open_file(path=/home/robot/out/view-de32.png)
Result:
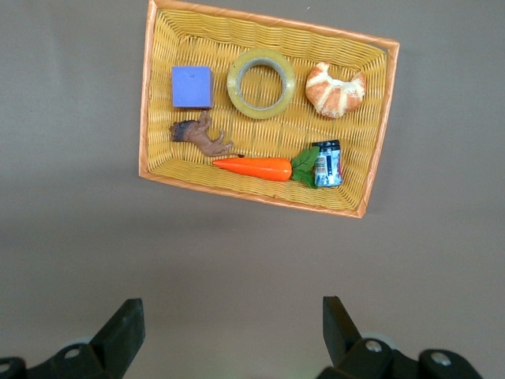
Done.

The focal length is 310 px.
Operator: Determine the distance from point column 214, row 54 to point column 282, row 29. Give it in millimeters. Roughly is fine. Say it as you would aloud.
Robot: one hundred thirty-one millimetres
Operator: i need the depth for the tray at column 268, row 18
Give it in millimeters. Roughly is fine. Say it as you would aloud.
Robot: four hundred sixty-one millimetres
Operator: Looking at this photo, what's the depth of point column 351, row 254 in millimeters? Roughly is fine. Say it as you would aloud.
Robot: five hundred ninety-nine millimetres
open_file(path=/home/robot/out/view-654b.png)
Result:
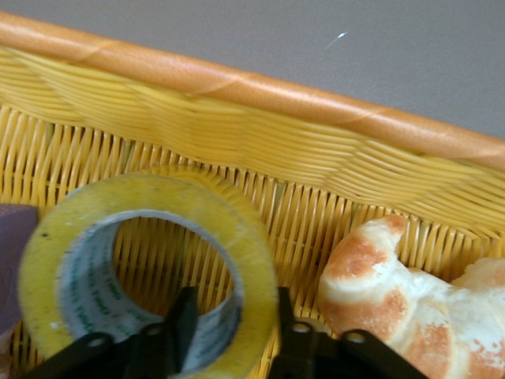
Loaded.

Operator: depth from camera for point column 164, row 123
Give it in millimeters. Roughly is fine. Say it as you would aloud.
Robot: one hundred thirty-five millimetres
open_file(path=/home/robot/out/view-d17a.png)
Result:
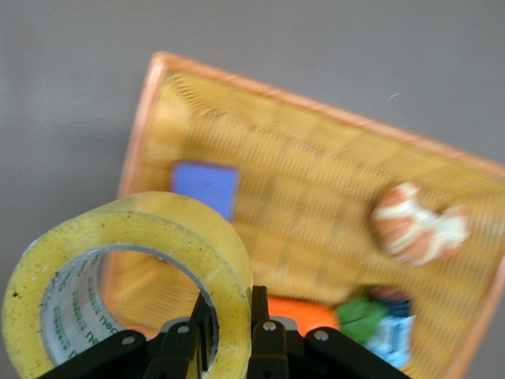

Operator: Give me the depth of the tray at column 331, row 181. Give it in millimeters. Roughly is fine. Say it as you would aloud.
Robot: three hundred fifty-seven millimetres
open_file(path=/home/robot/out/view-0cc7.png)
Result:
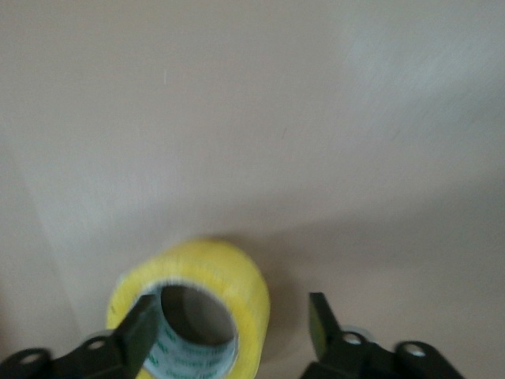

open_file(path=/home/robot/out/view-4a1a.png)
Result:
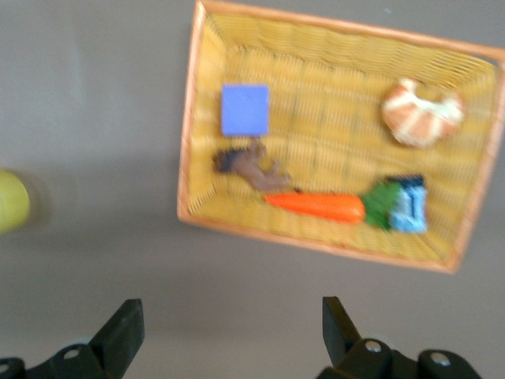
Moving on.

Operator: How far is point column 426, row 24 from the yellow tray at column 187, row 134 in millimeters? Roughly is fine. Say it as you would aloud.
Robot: three hundred sixty-one millimetres
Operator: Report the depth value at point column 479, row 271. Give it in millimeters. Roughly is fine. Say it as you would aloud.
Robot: four hundred seventy-four millimetres
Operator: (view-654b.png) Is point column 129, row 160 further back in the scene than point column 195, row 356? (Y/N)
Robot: Y
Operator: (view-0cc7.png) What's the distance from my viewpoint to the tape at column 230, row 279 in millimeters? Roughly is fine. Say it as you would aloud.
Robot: one hundred eighty-one millimetres
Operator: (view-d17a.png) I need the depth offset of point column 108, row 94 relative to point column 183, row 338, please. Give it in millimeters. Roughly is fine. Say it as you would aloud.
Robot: two hundred thirty-eight millimetres
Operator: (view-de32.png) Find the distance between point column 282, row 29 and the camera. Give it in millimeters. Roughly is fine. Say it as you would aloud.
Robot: four hundred seventy-one millimetres
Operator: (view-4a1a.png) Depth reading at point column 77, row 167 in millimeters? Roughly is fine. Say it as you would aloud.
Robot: four hundred eighty-seven millimetres
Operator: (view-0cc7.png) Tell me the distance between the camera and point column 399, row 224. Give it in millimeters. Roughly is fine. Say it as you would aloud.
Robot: two hundred fourteen millimetres
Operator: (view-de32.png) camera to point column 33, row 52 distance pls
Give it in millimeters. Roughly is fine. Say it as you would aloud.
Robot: five hundred forty-seven millimetres
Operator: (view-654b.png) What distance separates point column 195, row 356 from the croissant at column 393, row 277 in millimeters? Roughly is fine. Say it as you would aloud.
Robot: one hundred two millimetres
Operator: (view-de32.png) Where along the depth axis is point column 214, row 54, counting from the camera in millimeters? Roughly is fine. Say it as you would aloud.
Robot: five hundred thirty-five millimetres
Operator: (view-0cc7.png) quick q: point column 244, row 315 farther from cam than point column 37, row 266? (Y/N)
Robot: N
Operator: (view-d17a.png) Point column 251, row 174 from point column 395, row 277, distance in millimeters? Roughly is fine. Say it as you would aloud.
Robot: two hundred eighteen millimetres
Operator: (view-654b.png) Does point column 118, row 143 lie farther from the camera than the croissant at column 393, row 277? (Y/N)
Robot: Y
